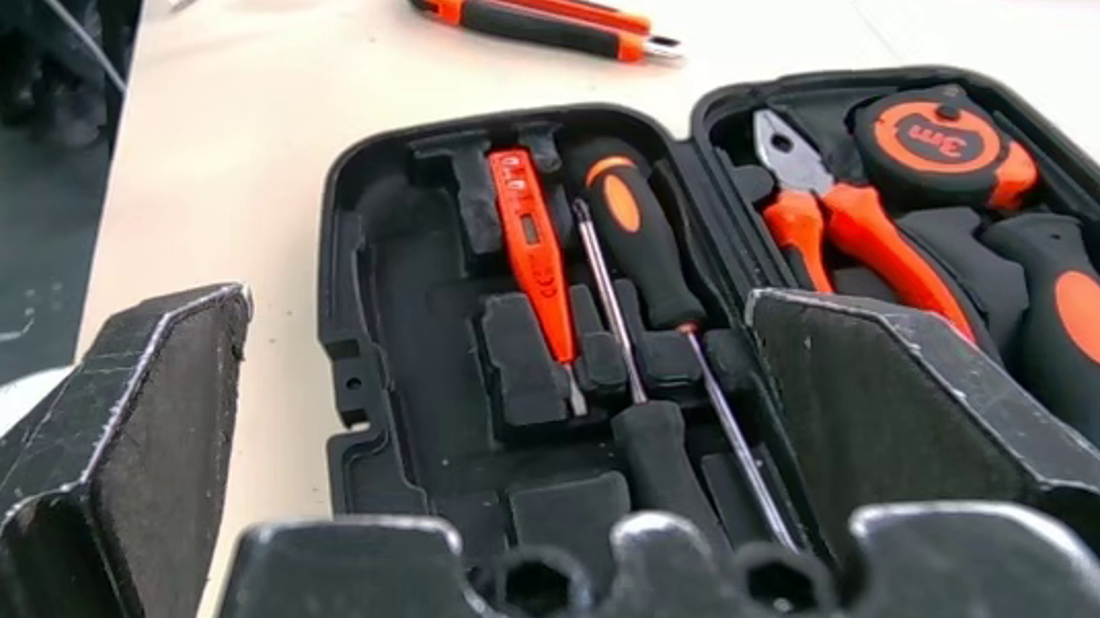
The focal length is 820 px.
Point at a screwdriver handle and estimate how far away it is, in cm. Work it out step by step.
Position in the image: (633, 224)
Endpoints: (610, 251), (667, 222)
Size in pixels = √((667 − 610)² + (251 − 222)²) = 64 px
True size ≈ 2.4 cm
Depth = focal length × true size / size in pixels = 820 × 2.4 / 64 = 30.8 cm
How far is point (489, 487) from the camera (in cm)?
25.2
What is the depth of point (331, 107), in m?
0.40
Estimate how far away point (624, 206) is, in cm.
30.2
